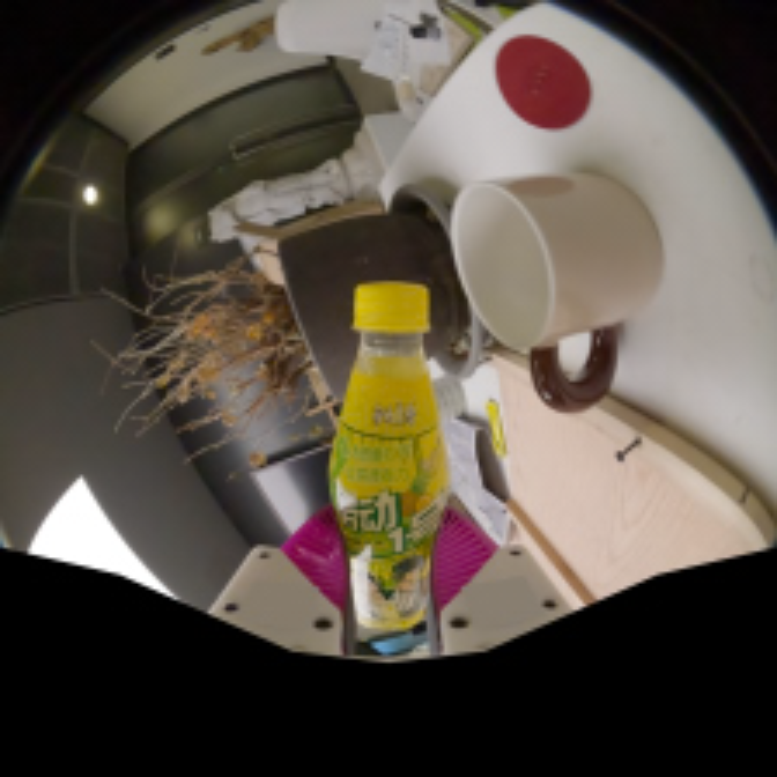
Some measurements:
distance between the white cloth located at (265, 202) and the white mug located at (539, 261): 206.3cm
